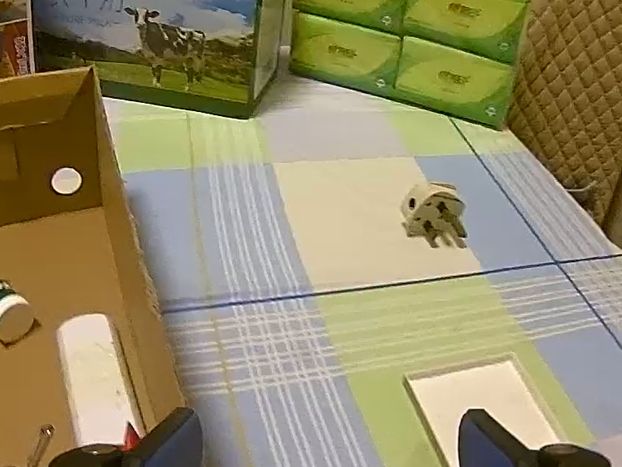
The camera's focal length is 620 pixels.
Which wording, farther from or closer to, turns 'the white block at (95,378) is ___ the lens than the white plug adapter' into a correct statement?
Answer:
closer to
To blur out the white block at (95,378) for privacy, which half of the image should I blur, right or left?
Answer:
left
To shift the view from the white block at (95,378) toward the white plug adapter, should the camera pan left or right?
Answer:
right
If a cursor that belongs on the small green-and-white bottle at (4,312) sat on the white plug adapter instead, which way would it be off, left or right?
Answer:
right
Judging sizes from this photo as if everything were the same distance away, would you underestimate or overestimate the size of the white block at (95,378) relative to the white plug adapter?
Answer:
overestimate
